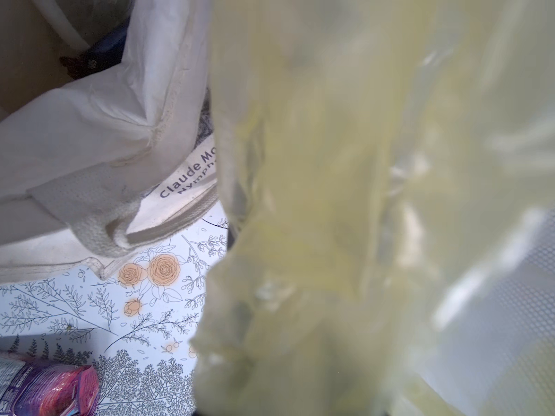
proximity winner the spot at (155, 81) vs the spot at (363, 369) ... The spot at (363, 369)
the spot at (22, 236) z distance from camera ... 10.8 cm
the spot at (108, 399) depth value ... 29.2 cm
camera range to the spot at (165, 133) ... 16.8 cm
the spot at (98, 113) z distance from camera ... 15.5 cm
